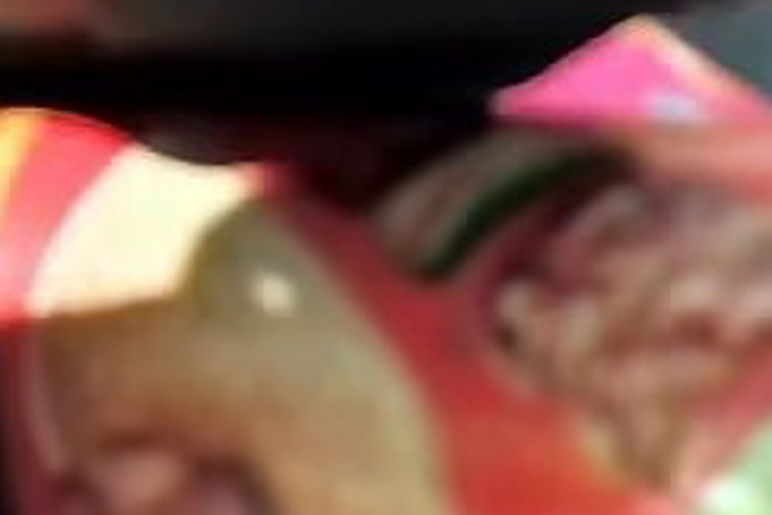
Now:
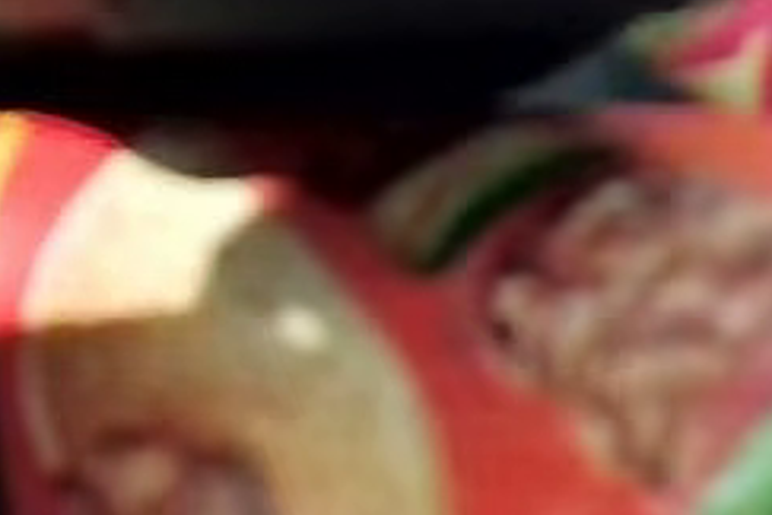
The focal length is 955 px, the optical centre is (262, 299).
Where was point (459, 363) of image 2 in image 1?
moved
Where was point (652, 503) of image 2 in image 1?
moved
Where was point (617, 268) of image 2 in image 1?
moved
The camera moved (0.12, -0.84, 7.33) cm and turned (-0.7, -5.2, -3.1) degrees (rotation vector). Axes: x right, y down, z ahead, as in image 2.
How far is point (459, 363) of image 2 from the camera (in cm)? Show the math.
In image 1: it moved, so can't triangulate
Depth by eye ≈ 8.0 cm
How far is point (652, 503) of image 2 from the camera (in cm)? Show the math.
In image 1: it moved, so can't triangulate
Depth by eye ≈ 7.7 cm
